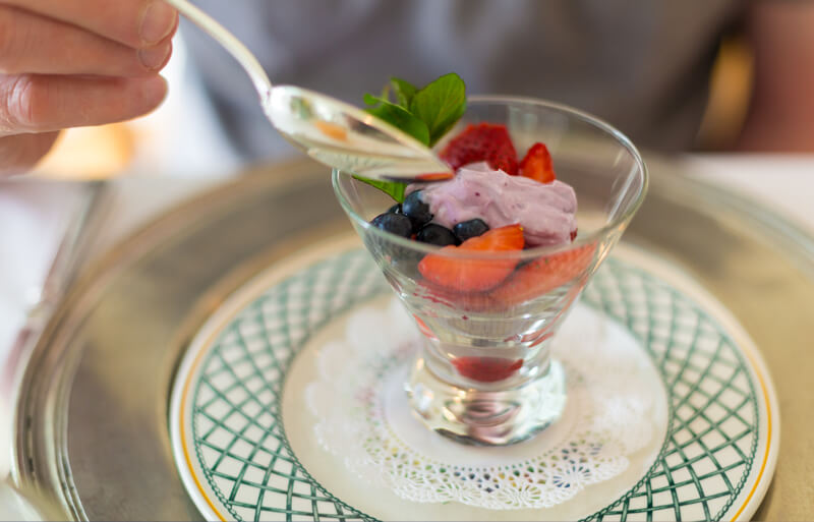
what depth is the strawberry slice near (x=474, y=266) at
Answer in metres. 0.317 metres.
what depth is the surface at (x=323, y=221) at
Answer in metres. 0.474 metres.
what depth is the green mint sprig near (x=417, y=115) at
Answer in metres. 0.367 metres.
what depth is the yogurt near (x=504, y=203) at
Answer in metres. 0.339 metres.
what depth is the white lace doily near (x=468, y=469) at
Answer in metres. 0.350 metres.
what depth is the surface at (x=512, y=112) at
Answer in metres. 0.401 metres.
